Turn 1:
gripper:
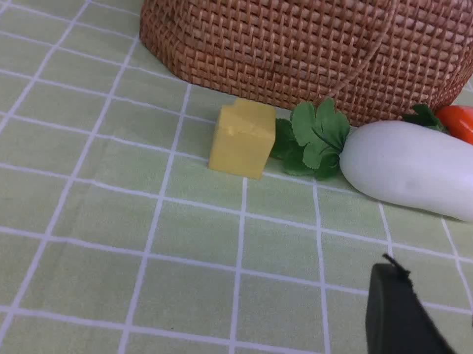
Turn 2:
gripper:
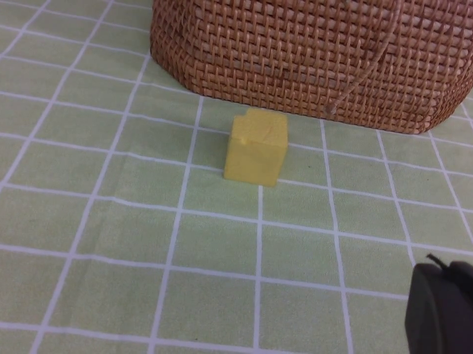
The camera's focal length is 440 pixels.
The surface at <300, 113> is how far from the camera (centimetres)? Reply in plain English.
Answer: 34.4 cm, roughly.
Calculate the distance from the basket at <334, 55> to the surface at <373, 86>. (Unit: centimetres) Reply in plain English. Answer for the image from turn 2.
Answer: 4.3 cm or so.
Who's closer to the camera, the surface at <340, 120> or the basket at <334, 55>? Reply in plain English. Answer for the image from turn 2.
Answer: The closer one is the basket at <334, 55>.
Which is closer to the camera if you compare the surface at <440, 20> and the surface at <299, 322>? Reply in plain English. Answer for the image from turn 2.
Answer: The surface at <299, 322> is closest.
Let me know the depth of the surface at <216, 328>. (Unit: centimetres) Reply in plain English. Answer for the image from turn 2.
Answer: About 20.5 cm from the camera.
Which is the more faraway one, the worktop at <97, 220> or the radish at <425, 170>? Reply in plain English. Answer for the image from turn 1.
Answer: The radish is deeper.
